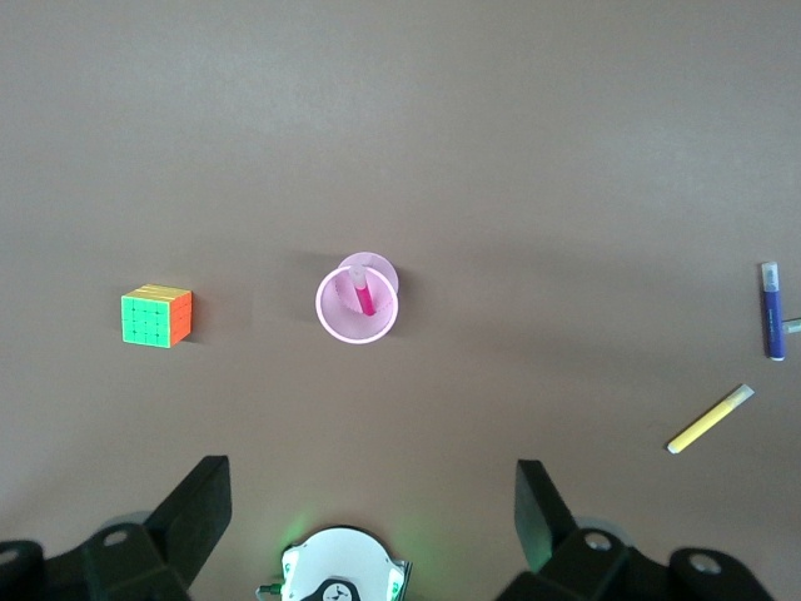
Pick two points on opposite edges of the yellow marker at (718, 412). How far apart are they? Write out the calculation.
Actual span ≈ 13.1 cm
Opposite edges: (670, 450), (749, 388)
Span in the image = √((749 − 670)² + (450 − 388)²) = 100 px
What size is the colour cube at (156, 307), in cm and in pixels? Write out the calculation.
Actual span ≈ 8.1 cm
Opposite edges: (156, 284), (156, 346)
Span in the image = 346 − 284 = 62 px
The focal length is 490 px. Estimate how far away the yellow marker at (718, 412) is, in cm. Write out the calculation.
Depth = focal length × actual span / span in the image = 490 × 13.1 / 100 = 64.2 cm
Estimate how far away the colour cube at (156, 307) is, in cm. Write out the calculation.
Depth = focal length × actual span / span in the image = 490 × 8.1 / 62 = 64.0 cm
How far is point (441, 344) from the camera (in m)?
0.647
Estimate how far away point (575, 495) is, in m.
0.703
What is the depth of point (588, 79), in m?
0.550
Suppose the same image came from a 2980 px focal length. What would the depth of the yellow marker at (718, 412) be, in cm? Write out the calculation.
Depth = focal length × actual span / span in the image = 2980 × 13.1 / 100 = 390.4 cm
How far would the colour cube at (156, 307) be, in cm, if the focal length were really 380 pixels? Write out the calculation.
Depth = focal length × actual span / span in the image = 380 × 8.1 / 62 = 49.6 cm
